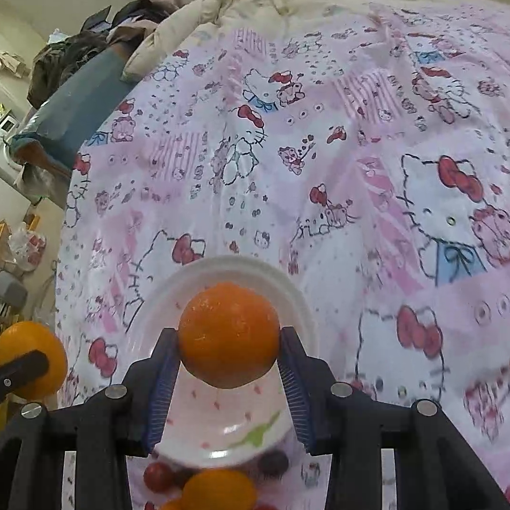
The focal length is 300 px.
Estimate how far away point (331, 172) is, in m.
0.287
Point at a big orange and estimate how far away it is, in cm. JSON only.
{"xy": [228, 334], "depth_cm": 10.2}
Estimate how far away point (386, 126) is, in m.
0.286
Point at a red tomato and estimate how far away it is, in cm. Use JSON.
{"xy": [159, 476], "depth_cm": 20.7}
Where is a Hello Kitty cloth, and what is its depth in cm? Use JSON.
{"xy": [426, 167], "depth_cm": 23.2}
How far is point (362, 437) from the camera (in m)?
0.056
